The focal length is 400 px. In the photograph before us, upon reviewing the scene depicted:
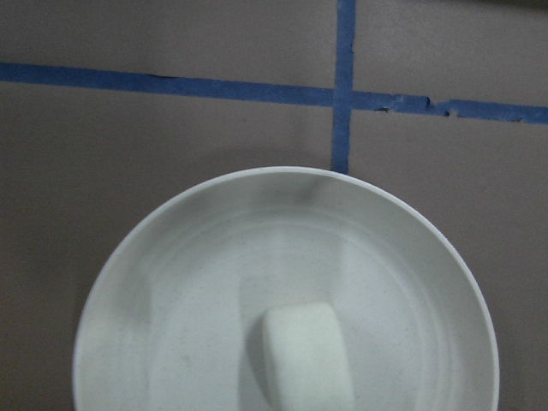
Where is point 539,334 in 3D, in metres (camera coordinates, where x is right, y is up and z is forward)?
(0.145, -0.069, 0.217)

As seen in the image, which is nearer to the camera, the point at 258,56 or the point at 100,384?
the point at 100,384

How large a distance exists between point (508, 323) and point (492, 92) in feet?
0.416

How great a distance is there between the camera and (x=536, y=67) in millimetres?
220

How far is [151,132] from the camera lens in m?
0.209

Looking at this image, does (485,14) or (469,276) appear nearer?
(469,276)

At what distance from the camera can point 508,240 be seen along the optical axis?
217 millimetres

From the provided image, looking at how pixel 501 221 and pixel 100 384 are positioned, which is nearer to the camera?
pixel 100 384

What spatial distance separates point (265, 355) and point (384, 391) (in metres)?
0.066

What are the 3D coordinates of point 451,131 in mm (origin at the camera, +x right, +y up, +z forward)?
(97, 42, 217)

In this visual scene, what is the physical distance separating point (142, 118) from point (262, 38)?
7.7 centimetres

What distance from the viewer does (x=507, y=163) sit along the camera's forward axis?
21.8cm

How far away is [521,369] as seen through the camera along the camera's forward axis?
216 millimetres

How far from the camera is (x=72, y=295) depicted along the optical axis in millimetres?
205

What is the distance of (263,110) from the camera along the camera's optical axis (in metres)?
0.212

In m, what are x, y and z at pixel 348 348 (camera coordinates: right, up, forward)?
(0.038, -0.073, 0.207)

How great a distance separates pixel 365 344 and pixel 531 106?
0.159m

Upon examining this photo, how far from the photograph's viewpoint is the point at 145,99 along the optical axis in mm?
209

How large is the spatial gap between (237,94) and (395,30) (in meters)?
0.093

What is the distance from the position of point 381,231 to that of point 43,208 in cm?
17.4

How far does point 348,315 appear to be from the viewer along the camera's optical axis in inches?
8.18
